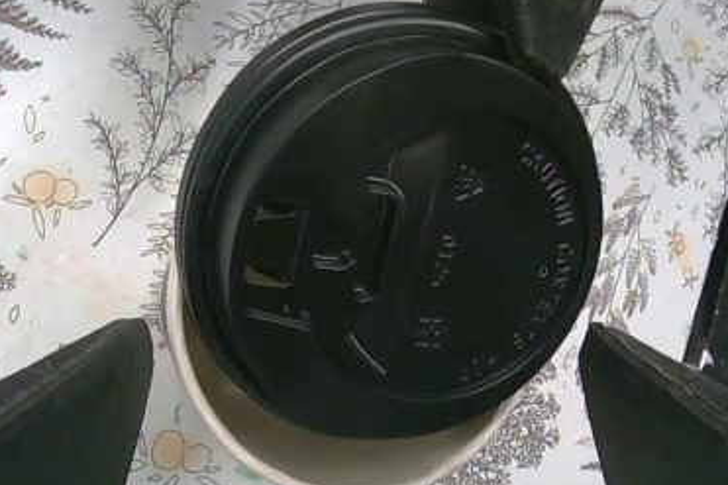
<question>Determine whether the black lid is narrower than 19 cm. Reply YES or NO.</question>
<answer>YES</answer>
<question>So how far away from us is the black lid in this picture? No need to be exact.</question>
<answer>14 cm</answer>
